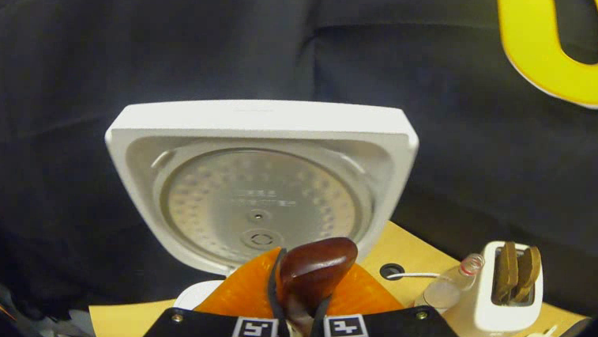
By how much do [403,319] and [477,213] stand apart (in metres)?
0.573

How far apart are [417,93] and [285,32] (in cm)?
36.5

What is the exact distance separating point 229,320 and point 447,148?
53.8 cm

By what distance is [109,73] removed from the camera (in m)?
0.548

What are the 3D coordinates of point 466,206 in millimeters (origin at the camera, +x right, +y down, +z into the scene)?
(390, 113, 497)

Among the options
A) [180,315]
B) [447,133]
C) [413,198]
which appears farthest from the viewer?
[413,198]

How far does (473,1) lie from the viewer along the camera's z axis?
303 millimetres

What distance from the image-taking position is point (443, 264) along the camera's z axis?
54.7cm

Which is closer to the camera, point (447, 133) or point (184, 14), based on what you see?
point (447, 133)

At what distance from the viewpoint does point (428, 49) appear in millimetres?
404

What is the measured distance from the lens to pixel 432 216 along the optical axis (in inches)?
21.88

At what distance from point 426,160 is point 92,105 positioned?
89.9cm

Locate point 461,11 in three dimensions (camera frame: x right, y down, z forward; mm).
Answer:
(325, -337, 327)

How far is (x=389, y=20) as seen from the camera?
422 mm

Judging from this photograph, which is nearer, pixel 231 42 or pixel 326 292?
pixel 326 292

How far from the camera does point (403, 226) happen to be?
0.614 metres

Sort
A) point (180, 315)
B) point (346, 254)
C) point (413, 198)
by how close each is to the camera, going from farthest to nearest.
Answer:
point (413, 198), point (346, 254), point (180, 315)

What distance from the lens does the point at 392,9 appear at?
0.406m

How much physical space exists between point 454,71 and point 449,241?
468 millimetres

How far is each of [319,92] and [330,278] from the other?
22.05 inches

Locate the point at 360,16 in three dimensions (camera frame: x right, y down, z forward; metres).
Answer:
(0.137, -0.373, 0.449)

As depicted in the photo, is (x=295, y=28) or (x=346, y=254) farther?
(x=295, y=28)

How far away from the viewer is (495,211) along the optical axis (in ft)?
1.499
